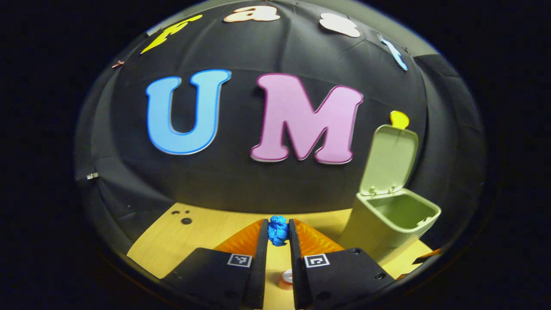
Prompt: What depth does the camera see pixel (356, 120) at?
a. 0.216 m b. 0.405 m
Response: b

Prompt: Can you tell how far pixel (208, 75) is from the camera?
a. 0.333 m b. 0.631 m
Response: a

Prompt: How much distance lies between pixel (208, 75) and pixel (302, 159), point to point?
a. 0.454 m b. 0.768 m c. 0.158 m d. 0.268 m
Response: a

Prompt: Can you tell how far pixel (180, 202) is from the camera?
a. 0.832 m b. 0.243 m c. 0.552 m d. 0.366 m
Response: c

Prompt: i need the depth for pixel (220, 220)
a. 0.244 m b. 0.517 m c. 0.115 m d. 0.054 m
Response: b

